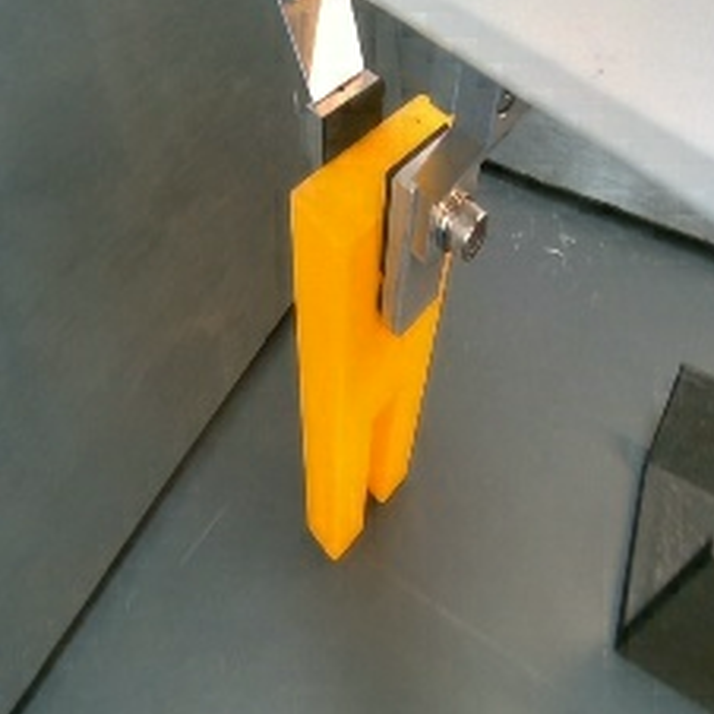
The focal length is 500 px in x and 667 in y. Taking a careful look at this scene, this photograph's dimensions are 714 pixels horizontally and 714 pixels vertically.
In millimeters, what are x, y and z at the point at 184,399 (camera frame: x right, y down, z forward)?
(-90, 17, 255)

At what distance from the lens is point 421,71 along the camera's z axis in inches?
15.53

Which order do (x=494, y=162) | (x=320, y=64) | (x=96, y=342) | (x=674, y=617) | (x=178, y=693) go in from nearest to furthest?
(x=320, y=64) < (x=674, y=617) < (x=178, y=693) < (x=96, y=342) < (x=494, y=162)

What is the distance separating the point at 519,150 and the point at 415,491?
0.742ft

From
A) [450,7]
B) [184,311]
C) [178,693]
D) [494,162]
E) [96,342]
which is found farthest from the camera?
[494,162]

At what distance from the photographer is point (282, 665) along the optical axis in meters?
0.211

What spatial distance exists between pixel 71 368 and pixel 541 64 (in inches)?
8.67

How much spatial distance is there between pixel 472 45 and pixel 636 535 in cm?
21.9

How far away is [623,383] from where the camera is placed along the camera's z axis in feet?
0.939

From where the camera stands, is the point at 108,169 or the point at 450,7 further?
the point at 108,169

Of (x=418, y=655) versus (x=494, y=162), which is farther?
(x=494, y=162)

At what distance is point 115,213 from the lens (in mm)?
241

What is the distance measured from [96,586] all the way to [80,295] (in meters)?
0.101

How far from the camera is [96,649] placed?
212 mm

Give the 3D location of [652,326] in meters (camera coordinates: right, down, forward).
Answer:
(0.181, -0.014, 0.308)

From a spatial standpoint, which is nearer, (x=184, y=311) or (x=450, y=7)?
(x=450, y=7)

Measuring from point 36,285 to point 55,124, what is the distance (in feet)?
0.194

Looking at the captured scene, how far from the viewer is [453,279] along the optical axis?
32.9 centimetres

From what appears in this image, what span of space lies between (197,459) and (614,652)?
0.209 meters

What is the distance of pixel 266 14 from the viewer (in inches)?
12.47

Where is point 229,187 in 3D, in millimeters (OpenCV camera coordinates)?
(-74, -73, 285)

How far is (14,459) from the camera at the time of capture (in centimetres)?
20.2

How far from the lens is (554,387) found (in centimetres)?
28.6
